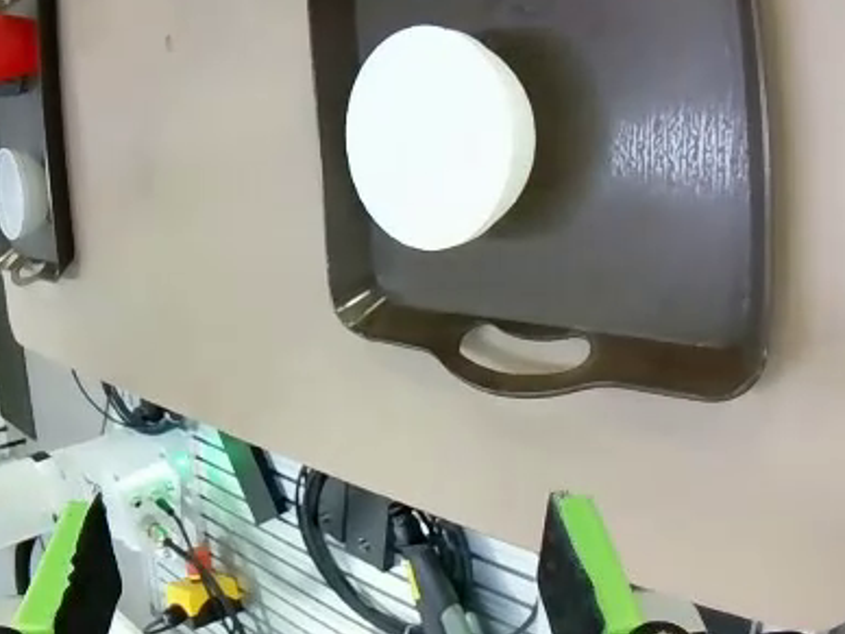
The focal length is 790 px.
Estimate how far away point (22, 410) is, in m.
4.167
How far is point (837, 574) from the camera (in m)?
0.299
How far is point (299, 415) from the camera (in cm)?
61.5
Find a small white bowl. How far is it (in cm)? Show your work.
Position in the image: (18, 175)
Edge pixels: (20, 153), (20, 236)
Apparent size = 236 - 153 = 83 px
Real size ≈ 10.3 cm
Depth = focal length · real size / apparent size = 790 · 10.3 / 83 = 98.0 cm
